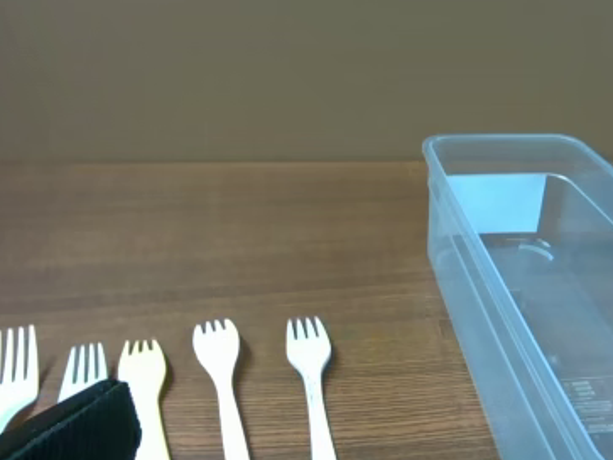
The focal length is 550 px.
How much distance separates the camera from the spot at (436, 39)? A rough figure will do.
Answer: about 557 mm
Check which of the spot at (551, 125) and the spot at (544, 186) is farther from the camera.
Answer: the spot at (551, 125)
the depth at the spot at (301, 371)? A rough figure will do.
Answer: about 346 mm
